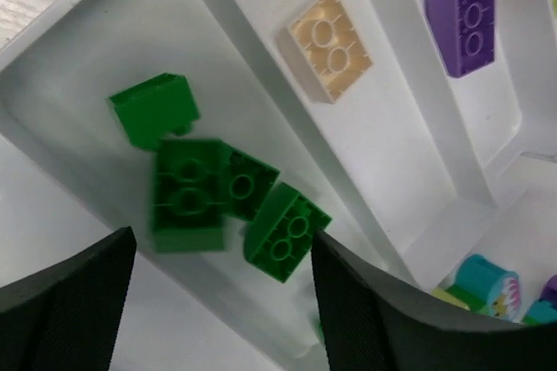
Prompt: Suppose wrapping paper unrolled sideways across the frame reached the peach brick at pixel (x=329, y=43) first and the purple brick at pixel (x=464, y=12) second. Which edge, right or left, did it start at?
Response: left

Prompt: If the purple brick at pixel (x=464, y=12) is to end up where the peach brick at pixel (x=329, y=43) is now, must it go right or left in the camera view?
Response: left

